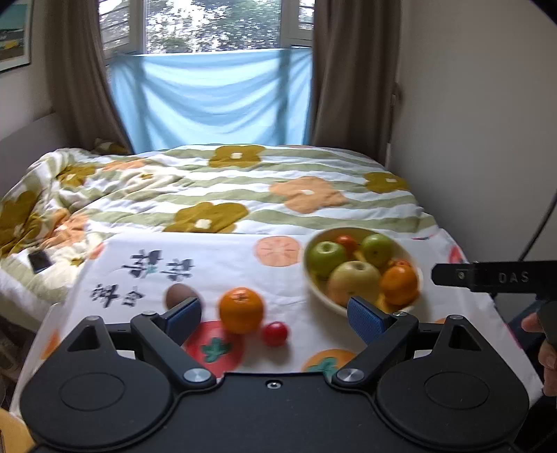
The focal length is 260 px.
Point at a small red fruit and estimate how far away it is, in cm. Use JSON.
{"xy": [274, 333], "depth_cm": 29.5}
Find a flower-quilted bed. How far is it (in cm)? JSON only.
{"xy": [243, 181], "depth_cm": 102.9}
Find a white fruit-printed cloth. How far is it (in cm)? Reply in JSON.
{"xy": [222, 264], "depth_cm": 41.3}
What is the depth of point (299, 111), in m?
1.517
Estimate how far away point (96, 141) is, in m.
1.380
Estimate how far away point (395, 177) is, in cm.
111.5
